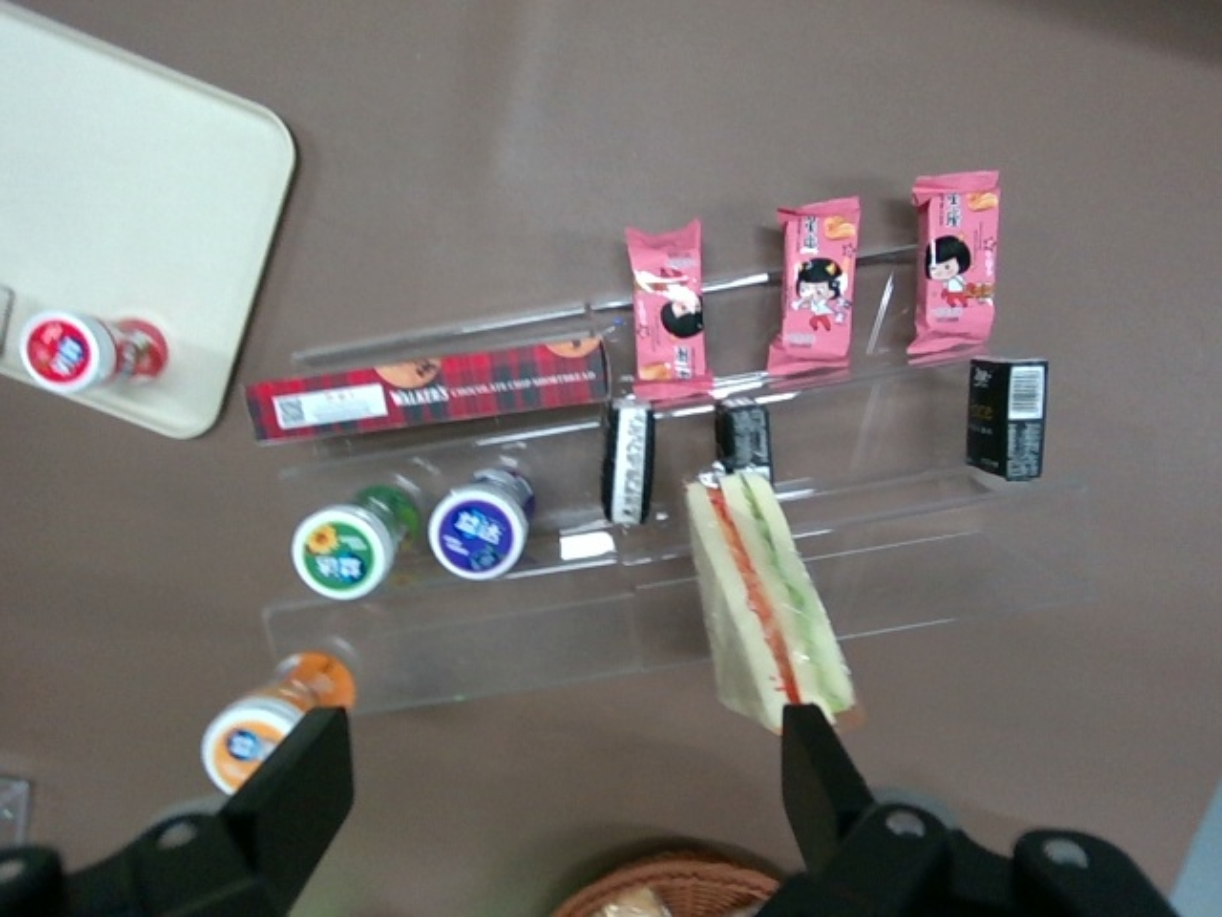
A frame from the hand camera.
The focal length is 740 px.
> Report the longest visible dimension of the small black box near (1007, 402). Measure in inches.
2.8 inches
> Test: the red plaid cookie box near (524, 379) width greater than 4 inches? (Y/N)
N
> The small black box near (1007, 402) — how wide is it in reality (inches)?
1.8 inches
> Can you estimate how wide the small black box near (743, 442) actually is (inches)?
1.3 inches
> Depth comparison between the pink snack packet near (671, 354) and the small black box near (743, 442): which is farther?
The pink snack packet
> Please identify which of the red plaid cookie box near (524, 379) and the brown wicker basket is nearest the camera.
The red plaid cookie box
